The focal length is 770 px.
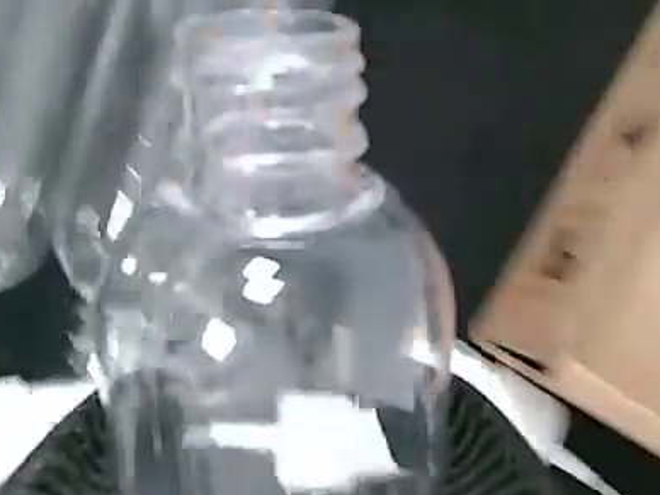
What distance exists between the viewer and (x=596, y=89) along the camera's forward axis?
0.206 m

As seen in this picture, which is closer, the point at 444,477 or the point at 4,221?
the point at 444,477

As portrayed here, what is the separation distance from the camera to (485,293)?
20.5 centimetres

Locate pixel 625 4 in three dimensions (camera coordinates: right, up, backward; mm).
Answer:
(77, 63, -206)

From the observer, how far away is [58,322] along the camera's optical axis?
0.630 feet

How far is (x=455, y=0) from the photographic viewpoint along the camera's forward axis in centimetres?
20.1

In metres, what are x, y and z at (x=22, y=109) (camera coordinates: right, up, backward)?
(-0.068, 0.030, -0.171)

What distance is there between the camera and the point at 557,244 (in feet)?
0.618

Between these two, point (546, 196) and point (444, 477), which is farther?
point (546, 196)

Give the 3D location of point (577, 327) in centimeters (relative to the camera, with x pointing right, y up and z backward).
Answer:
(5.2, -1.7, -16.1)

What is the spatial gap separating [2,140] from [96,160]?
0.067 feet

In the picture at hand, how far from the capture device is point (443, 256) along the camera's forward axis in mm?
204

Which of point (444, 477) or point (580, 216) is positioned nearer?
point (444, 477)

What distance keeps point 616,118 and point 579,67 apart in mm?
19

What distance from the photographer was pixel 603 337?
8.17 inches

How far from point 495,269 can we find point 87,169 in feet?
0.349

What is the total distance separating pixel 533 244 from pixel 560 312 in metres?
0.037

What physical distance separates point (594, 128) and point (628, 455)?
0.090 meters

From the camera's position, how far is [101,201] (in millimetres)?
179

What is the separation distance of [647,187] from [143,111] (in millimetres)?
113

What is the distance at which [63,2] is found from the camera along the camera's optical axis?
0.570 ft
